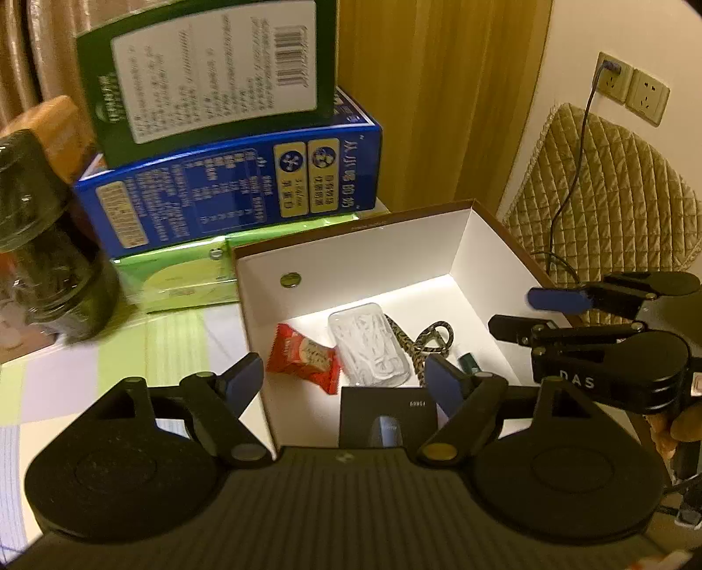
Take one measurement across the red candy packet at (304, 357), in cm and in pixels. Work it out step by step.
True size ≈ 6.8 cm
Opposite edges: (272, 345), (340, 371)
Apparent size = sqrt((340 - 272)^2 + (371 - 345)^2) = 73 px
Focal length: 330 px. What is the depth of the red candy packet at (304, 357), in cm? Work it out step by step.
Distance from the camera = focal length * true size / apparent size = 330 * 6.8 / 73 = 30.7 cm
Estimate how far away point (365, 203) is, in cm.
31.5
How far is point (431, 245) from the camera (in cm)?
33.9
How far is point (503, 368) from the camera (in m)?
0.31
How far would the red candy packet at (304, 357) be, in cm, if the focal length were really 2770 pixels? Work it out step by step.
Distance from the camera = focal length * true size / apparent size = 2770 * 6.8 / 73 = 258.0 cm
